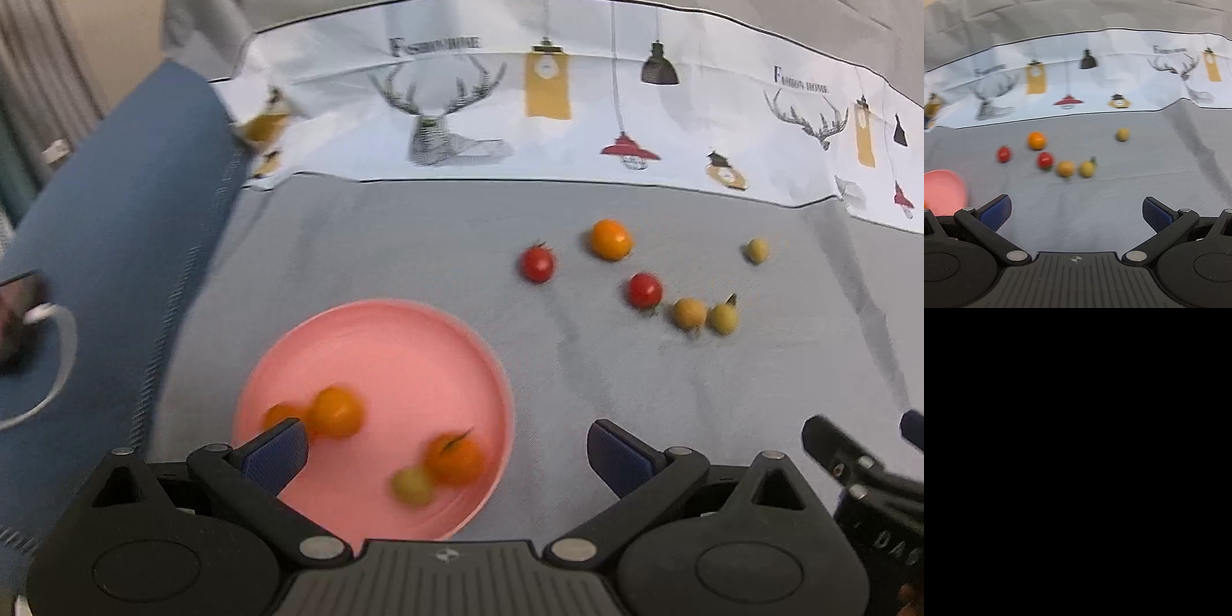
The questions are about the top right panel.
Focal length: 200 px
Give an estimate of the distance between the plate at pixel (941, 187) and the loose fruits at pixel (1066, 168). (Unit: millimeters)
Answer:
~257 millimeters
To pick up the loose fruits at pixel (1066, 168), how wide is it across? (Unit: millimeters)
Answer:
~32 millimeters
